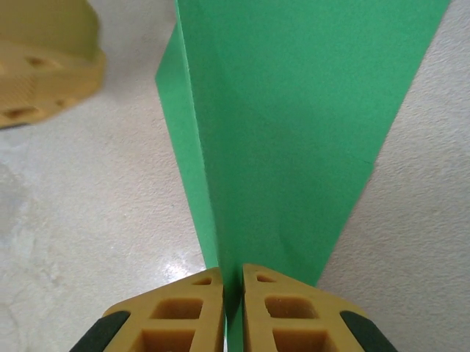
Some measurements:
### Operator question: how far should I jog the arm left/right and up/down to center on the green paper near (289, 89)? I need it in centimetres.
right by 1.9; up by 5.3

### Distance the end effector must still advance to draw level with the green paper near (289, 89)? I need it in centimetres.
3.9

